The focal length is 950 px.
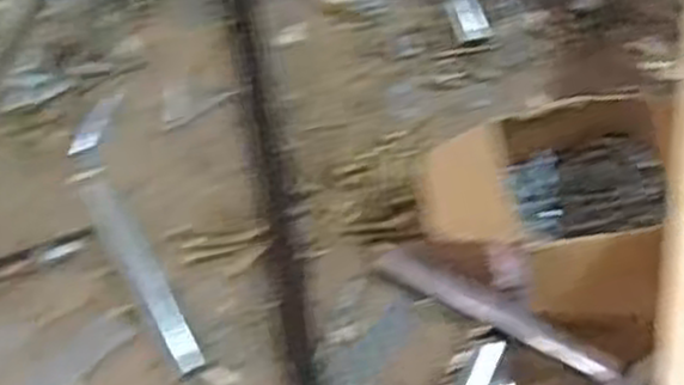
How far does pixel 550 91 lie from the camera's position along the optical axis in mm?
675

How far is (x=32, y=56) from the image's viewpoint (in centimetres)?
69.0

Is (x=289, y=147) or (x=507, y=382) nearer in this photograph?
(x=507, y=382)

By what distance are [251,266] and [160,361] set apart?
8.0 cm

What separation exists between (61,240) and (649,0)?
46.5cm

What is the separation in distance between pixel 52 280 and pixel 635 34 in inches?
17.88

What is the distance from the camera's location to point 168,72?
2.232ft

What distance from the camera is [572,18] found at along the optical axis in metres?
0.69

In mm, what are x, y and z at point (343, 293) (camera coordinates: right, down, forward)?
(2, 63, 608)

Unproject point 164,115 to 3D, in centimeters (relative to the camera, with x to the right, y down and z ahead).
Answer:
(-12.2, -5.4, 66.3)

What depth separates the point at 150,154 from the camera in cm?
65.0

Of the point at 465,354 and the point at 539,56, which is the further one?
the point at 539,56

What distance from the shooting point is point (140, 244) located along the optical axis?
61.9cm

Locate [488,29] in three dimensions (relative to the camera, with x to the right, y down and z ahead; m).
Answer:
(0.108, -0.120, 0.692)

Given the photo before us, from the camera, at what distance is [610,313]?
0.57 metres

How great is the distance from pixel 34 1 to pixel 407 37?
27.4 cm

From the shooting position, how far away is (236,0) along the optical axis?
0.70 meters

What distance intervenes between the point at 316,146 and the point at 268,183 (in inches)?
1.64

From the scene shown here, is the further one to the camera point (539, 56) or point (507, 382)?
point (539, 56)

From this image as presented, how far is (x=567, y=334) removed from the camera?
0.58 m

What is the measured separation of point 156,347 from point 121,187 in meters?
0.11
